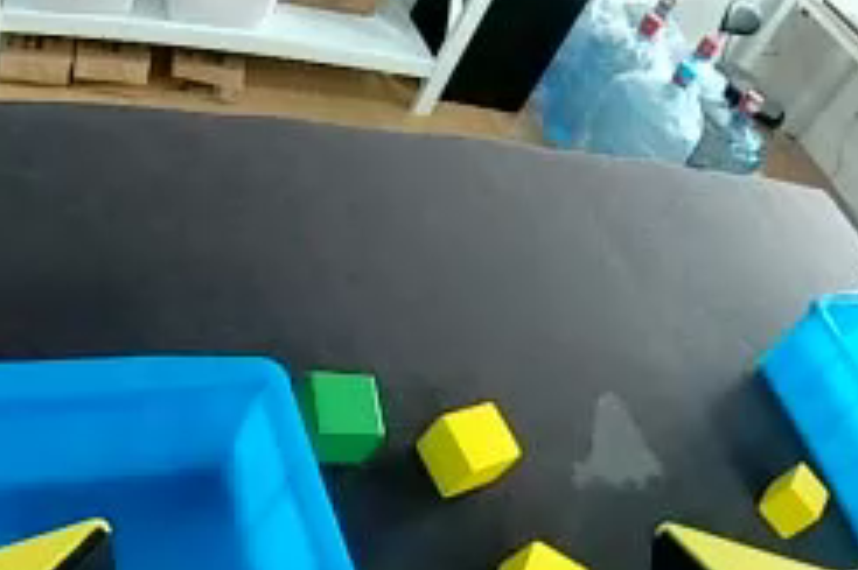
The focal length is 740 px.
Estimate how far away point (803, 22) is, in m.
2.839
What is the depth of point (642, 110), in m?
1.689
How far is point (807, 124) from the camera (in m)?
2.933
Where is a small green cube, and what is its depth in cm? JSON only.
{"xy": [341, 410], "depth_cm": 30.9}
